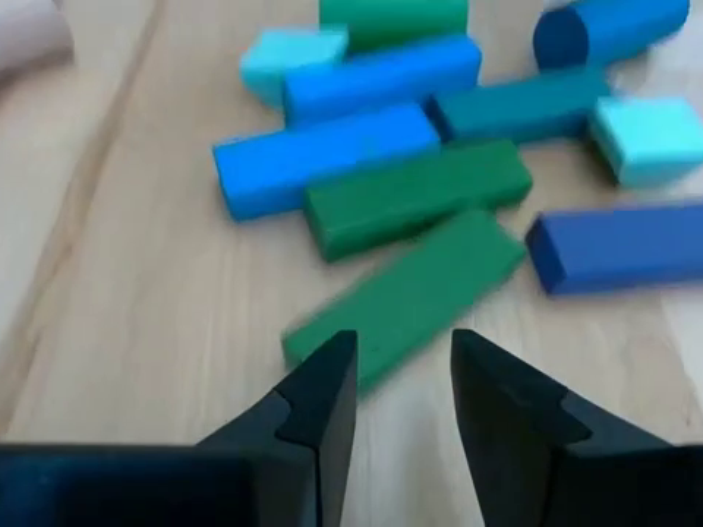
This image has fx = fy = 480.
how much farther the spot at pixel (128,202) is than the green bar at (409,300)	3.1 centimetres
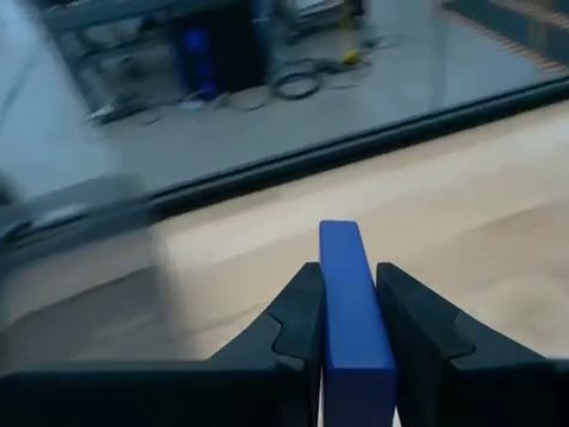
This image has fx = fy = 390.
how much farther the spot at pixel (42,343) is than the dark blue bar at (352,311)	17.7 centimetres
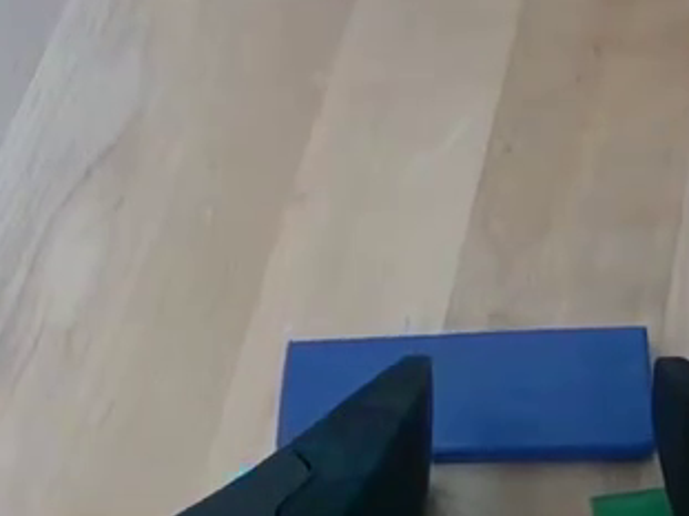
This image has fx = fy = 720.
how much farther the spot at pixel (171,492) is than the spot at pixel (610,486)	3.2 centimetres
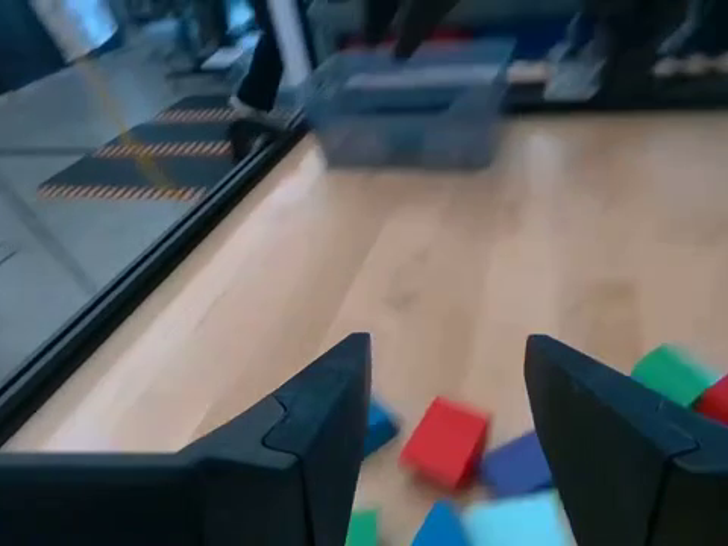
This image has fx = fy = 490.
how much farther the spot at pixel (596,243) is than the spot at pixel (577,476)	26.1 centimetres
